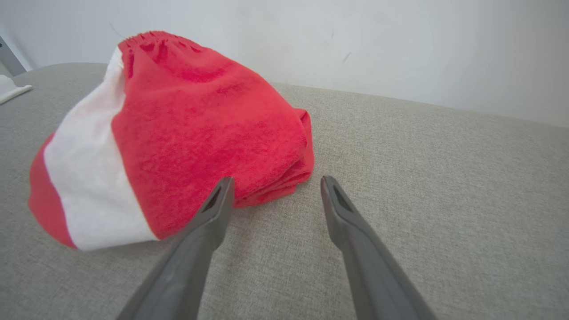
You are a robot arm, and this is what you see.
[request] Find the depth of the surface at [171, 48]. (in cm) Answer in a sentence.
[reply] Measured from the camera, the surface at [171, 48] is 13.1 cm away.
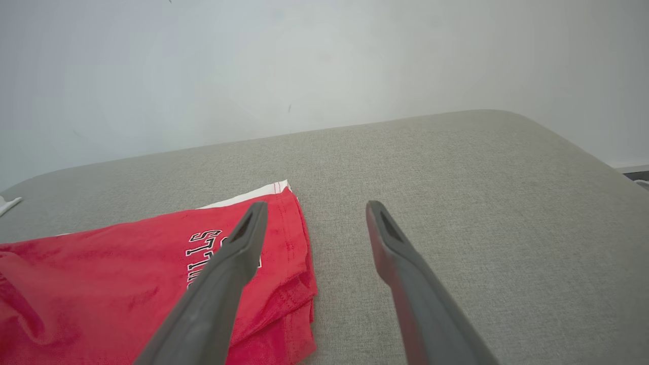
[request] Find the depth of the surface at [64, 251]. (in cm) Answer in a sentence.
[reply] Measured from the camera, the surface at [64, 251] is 21.7 cm away.
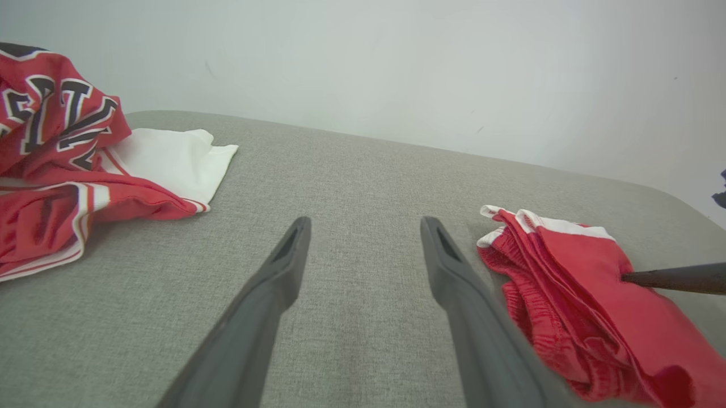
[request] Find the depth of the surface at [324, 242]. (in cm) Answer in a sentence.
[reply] Measured from the camera, the surface at [324, 242] is 22.4 cm away.
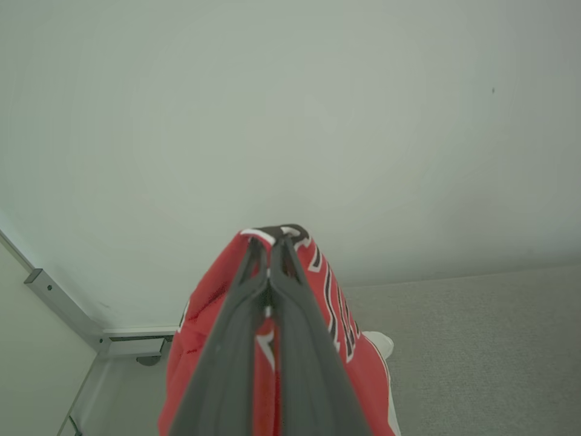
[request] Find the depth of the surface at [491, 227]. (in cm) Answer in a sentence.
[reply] Measured from the camera, the surface at [491, 227] is 53.1 cm away.
